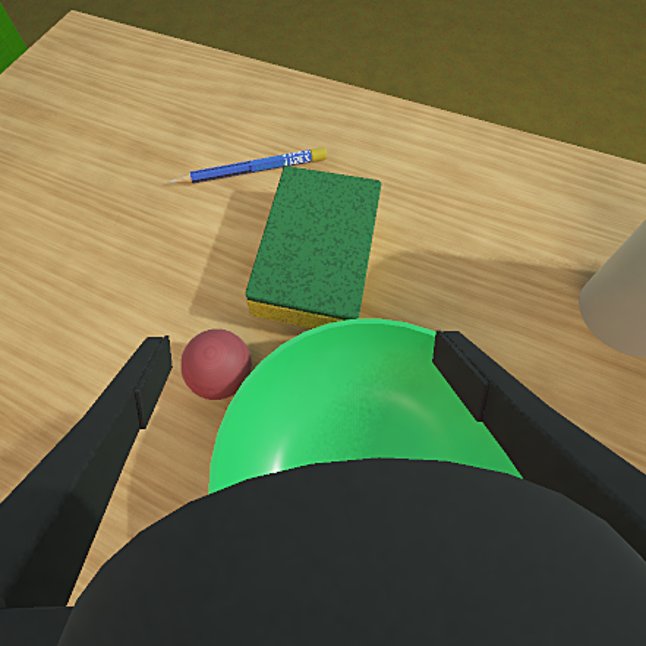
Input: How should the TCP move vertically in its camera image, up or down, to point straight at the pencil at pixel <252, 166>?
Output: up
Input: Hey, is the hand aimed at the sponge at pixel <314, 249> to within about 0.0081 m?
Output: no
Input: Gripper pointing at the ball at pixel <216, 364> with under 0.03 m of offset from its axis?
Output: no
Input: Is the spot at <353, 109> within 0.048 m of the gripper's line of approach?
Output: no
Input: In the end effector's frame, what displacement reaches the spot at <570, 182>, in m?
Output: right: 0.226, up: 0.037, forward: 0.211
